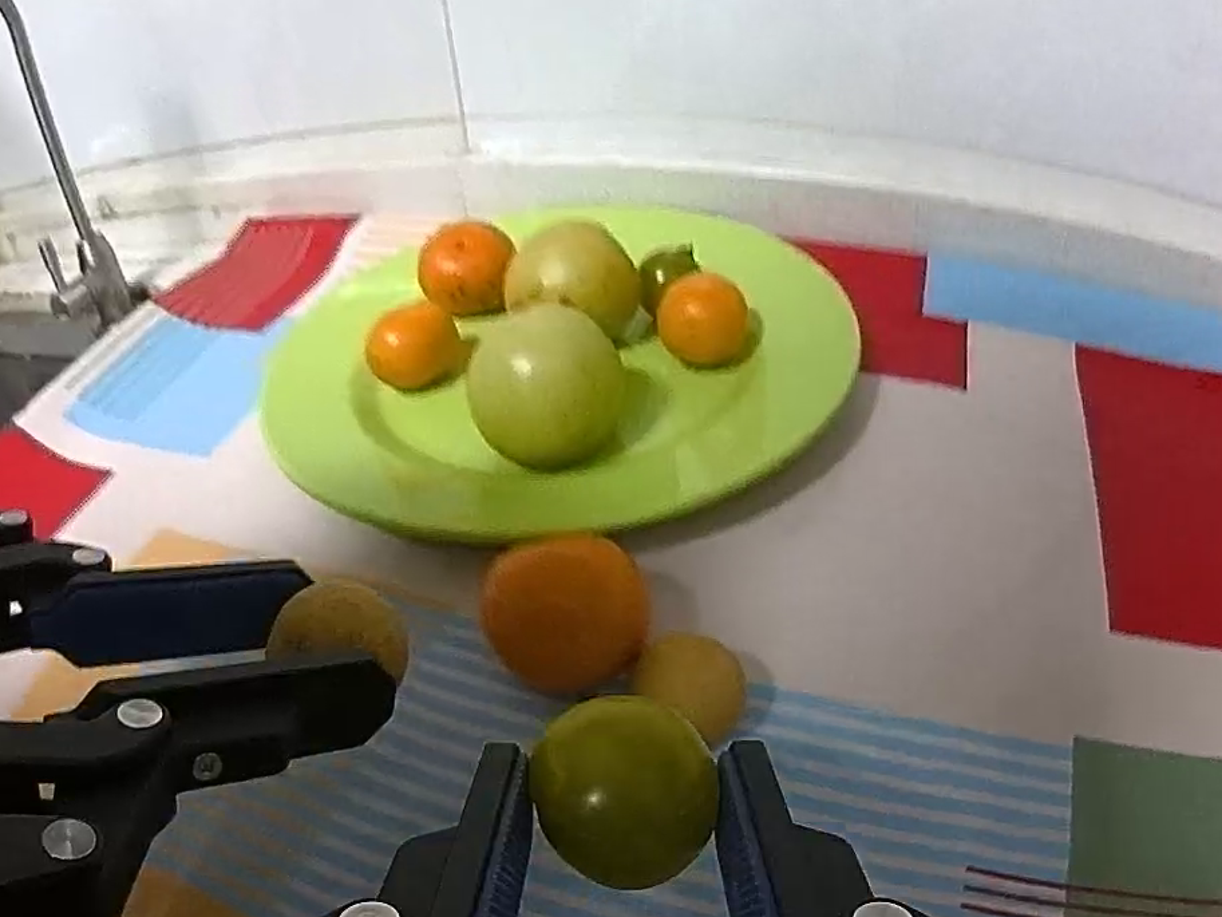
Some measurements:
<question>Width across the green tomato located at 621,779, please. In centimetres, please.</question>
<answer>It's about 2.5 cm across.</answer>
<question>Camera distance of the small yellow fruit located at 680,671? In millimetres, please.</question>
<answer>The camera is 180 mm from the small yellow fruit located at 680,671.</answer>
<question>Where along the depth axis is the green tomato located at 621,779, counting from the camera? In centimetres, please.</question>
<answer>Estimated at 10.6 cm.</answer>
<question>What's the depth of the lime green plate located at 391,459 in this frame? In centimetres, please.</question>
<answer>25.8 cm from the camera.</answer>
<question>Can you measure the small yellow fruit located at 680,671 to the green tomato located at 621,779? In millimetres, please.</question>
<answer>Somewhere around 75 mm.</answer>
